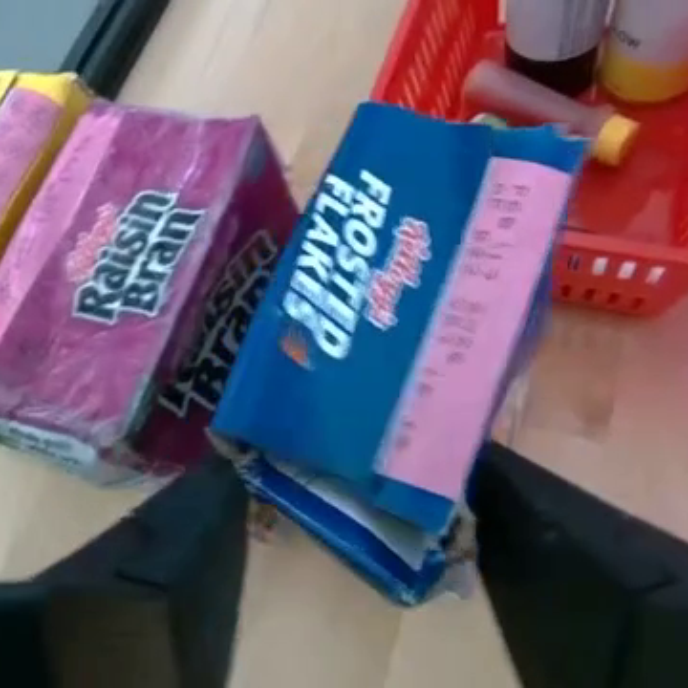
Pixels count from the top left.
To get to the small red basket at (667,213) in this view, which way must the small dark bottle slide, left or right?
right
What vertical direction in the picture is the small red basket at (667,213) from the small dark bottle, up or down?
down
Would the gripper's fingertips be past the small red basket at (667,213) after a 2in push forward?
no
